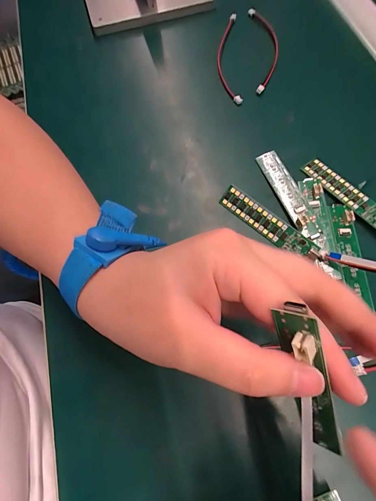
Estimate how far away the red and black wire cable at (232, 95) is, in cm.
30.0
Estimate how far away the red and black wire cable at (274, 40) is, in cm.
30.2
